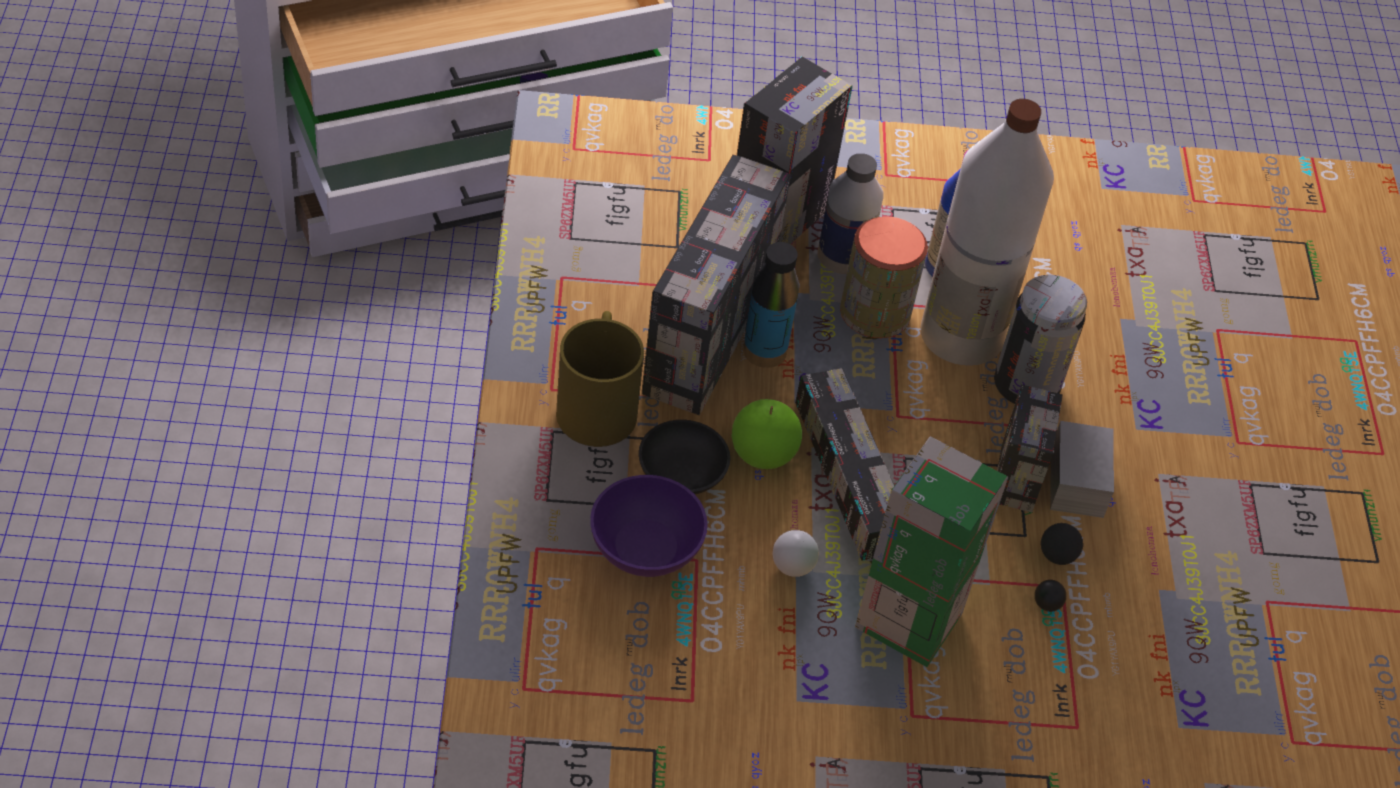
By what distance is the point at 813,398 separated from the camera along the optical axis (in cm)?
201.6

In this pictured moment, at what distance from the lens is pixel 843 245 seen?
2.155m

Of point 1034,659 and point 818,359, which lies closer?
point 1034,659

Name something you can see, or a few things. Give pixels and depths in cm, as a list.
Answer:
- bottle (988, 240): 198.3 cm
- jar (1041, 336): 200.3 cm

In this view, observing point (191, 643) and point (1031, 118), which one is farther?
point (191, 643)

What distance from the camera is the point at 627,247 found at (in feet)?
7.164

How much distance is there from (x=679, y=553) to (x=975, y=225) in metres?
0.421

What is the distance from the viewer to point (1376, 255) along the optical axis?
7.477 feet

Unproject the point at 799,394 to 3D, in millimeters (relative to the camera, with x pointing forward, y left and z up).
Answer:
(2048, -98, 0)

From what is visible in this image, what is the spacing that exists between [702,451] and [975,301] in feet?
1.014

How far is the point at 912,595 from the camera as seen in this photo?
1.821 meters

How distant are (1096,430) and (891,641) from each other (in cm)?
31.8

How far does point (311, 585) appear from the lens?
295.3 centimetres

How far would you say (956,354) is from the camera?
211.0 centimetres

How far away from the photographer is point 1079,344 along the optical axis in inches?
84.77

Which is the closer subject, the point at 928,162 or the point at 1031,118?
the point at 1031,118

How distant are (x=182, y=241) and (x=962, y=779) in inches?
77.36

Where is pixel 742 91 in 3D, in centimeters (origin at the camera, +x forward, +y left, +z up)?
(370.9, -7.6, 54.0)
